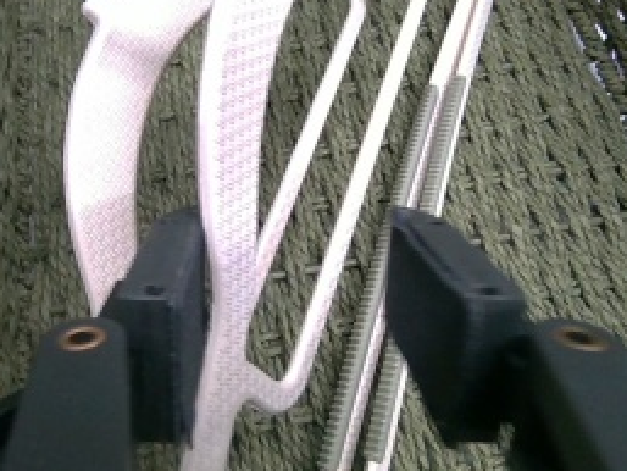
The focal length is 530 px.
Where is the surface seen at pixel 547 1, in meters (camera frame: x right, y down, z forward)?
(0.110, -0.111, 0.263)

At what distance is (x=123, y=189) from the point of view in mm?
109

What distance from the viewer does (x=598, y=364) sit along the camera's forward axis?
0.07 metres

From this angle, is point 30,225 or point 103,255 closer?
point 103,255

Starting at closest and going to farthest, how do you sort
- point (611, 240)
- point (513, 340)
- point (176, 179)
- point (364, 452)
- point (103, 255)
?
1. point (513, 340)
2. point (103, 255)
3. point (364, 452)
4. point (176, 179)
5. point (611, 240)

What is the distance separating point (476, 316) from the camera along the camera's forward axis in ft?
0.25

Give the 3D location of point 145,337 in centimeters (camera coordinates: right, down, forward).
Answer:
(-2.4, 1.4, 7.3)

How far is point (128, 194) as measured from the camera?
11.1cm

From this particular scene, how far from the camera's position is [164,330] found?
7.3 cm

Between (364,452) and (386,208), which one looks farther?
(386,208)

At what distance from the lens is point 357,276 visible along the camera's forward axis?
201mm

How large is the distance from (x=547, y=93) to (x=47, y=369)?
238 millimetres

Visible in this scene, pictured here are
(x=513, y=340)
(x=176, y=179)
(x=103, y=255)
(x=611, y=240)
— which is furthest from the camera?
(x=611, y=240)

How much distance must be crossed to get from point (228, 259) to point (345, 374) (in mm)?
107

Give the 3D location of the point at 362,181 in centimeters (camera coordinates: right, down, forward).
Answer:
(1.8, -2.1, 21.0)

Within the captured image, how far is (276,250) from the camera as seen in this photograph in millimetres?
196

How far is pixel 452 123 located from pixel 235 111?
0.517 feet

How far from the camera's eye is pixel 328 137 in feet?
0.71

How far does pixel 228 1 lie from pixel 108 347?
0.06 meters

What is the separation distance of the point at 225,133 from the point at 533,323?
53 mm

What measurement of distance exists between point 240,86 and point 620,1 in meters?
0.22

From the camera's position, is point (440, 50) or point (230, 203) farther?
point (440, 50)

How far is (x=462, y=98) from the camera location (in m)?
0.23
